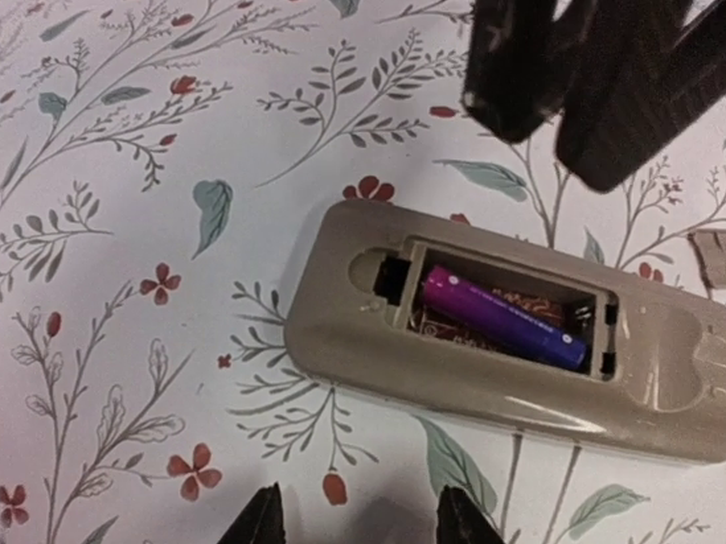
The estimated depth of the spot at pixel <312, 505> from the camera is 99 millimetres.
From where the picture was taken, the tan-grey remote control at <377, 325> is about 98 millimetres away.
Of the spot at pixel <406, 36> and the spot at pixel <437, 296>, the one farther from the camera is the spot at pixel <406, 36>.
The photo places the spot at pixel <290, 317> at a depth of 101 millimetres.
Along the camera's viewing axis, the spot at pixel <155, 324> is 118 millimetres out.
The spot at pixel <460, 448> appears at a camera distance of 106 millimetres.
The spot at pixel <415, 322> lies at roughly 101 millimetres from the camera.
